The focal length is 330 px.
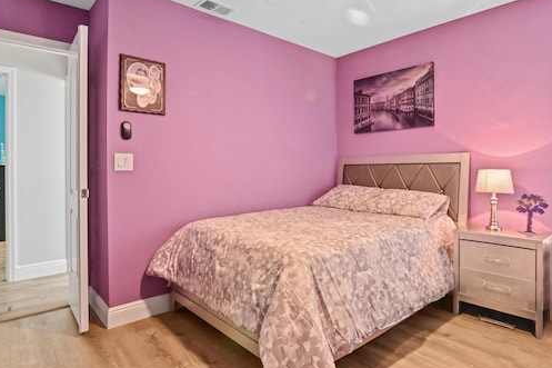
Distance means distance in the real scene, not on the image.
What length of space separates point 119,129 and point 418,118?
2745 millimetres

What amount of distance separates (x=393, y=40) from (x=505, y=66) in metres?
1.16

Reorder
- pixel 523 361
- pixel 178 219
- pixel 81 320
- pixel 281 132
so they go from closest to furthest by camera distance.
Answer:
pixel 523 361 < pixel 81 320 < pixel 178 219 < pixel 281 132

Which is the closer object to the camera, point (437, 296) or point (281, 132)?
point (437, 296)

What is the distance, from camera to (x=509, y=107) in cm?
271

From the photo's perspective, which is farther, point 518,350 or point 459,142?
point 459,142

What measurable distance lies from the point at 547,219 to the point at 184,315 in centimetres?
291

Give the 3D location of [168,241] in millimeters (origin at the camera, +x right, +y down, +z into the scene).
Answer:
(-834, 446, 2649)

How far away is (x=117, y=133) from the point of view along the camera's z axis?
2.51 metres

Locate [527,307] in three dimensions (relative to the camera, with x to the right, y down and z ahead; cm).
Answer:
(173, 85, 227)

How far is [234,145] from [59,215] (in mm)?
2296

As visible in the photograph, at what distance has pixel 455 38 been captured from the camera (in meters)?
3.01

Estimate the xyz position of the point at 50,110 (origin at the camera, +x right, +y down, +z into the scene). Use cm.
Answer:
(-253, -83, 382)

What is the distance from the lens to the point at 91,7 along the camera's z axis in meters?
2.86

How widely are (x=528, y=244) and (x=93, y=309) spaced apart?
131 inches

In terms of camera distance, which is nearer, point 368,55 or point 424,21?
point 424,21

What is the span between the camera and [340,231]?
2163 millimetres

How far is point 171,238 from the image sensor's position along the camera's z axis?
104 inches

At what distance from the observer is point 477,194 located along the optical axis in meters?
2.92

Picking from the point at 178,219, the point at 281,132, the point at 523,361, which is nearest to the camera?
the point at 523,361

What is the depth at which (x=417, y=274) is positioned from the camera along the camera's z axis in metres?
2.29

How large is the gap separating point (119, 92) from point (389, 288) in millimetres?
2318

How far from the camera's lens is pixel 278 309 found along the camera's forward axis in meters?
1.58
